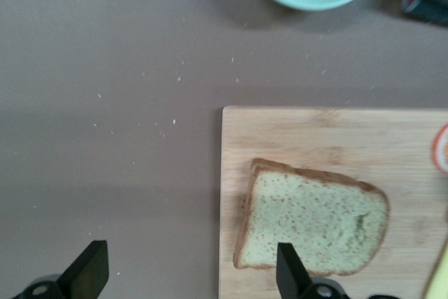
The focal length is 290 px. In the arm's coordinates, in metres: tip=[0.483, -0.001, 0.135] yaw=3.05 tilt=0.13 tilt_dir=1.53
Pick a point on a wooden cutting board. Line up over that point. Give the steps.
Wooden cutting board: at (380, 147)
Where the gripper would land: (201, 168)
Offset right in the image ≈ 0.174 m
Offset up in the image ≈ 0.023 m
Image right, in the arm's axes = (cos(yaw), sin(yaw)) = (cos(3.05), sin(3.05)) = (-0.996, 0.091)
Image up, in the arm's axes = (-sin(yaw), cos(yaw)) = (-0.091, -0.996)
Move = offset right × image right + offset up × image up = 0.174 × (-0.996, 0.091) + 0.023 × (-0.091, -0.996) = (-0.175, -0.007) m
Goal = tip + move = (0.483, -0.001) + (-0.175, -0.007) = (0.308, -0.008) m
Length of the move = √((-0.175)² + (-0.007)²) = 0.175 m
Lined up before the move (within 0.02 m)? 0.175 ≥ 0.02, so no
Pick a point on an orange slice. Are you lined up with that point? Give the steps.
Orange slice: at (440, 142)
Where the gripper would land: (201, 168)
Offset right in the image ≈ 0.228 m
Offset up in the image ≈ 0.029 m
Image right, in the arm's axes = (cos(yaw), sin(yaw)) = (cos(3.05), sin(3.05)) = (-0.996, 0.091)
Image up, in the arm's axes = (-sin(yaw), cos(yaw)) = (-0.091, -0.996)
Move = offset right × image right + offset up × image up = 0.228 × (-0.996, 0.091) + 0.029 × (-0.091, -0.996) = (-0.230, -0.008) m
Goal = tip + move = (0.483, -0.001) + (-0.230, -0.008) = (0.253, -0.009) m
Length of the move = √((-0.230)² + (-0.008)²) = 0.230 m
Lined up (within 0.02 m)? 0.230 ≥ 0.02, so no
